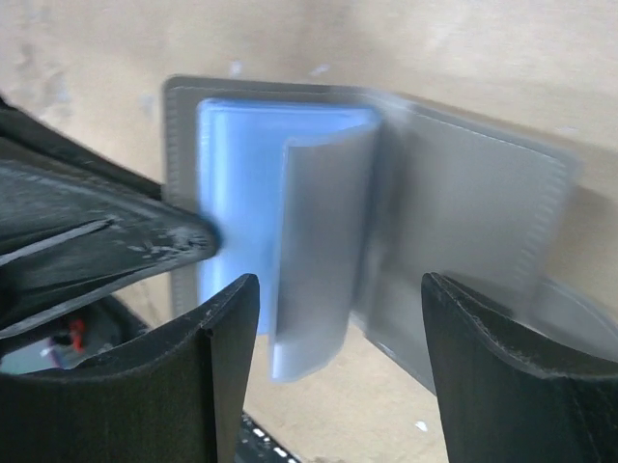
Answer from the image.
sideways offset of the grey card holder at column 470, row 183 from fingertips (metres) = 0.050 to the right
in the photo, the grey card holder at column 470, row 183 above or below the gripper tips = above
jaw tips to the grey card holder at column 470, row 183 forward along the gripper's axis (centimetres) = 3.4
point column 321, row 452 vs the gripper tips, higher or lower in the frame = lower
